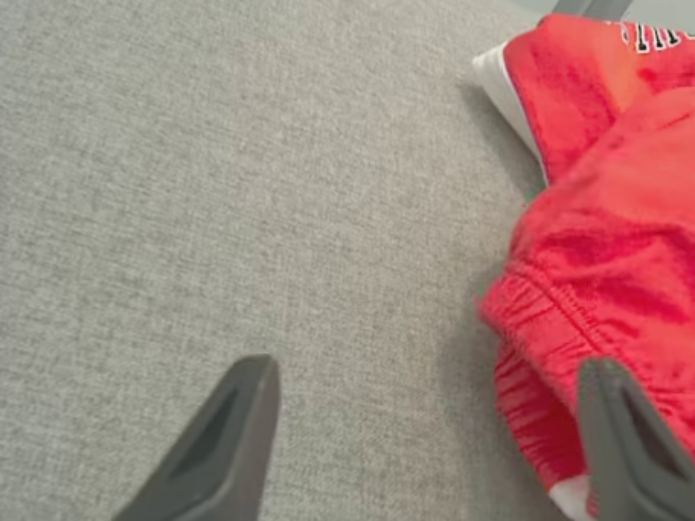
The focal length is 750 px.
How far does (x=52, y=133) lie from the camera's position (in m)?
0.201

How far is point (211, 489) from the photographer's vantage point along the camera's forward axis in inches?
3.11

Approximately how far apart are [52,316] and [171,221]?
0.042 meters

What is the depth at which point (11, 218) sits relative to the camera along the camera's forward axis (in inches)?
7.04

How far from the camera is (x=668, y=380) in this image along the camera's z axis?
0.170m

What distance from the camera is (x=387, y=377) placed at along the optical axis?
0.615 feet

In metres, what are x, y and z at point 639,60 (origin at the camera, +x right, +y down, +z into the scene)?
(0.106, -0.073, 0.269)

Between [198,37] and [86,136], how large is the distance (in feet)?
0.219

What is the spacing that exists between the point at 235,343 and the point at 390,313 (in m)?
0.046

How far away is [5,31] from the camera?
22.1 cm

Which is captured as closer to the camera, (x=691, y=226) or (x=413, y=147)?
(x=691, y=226)

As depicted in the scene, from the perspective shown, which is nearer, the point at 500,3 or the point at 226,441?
the point at 226,441

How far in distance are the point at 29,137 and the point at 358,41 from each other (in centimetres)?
14.0

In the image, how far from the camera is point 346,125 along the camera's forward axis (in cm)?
25.2

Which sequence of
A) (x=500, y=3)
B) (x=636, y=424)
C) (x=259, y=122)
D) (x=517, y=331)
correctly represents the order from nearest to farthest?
1. (x=636, y=424)
2. (x=517, y=331)
3. (x=259, y=122)
4. (x=500, y=3)

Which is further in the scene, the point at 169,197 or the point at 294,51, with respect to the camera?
the point at 294,51

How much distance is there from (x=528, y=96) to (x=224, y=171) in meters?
0.112

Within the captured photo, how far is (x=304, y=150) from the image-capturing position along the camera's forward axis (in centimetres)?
23.4

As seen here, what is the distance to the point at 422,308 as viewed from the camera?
20.8cm

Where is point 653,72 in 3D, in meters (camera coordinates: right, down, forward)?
(0.111, -0.068, 0.267)

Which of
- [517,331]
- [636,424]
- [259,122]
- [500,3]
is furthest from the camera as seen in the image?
[500,3]

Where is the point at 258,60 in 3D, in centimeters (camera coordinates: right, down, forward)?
(-2.9, -6.6, 25.8)

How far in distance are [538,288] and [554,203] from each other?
31mm
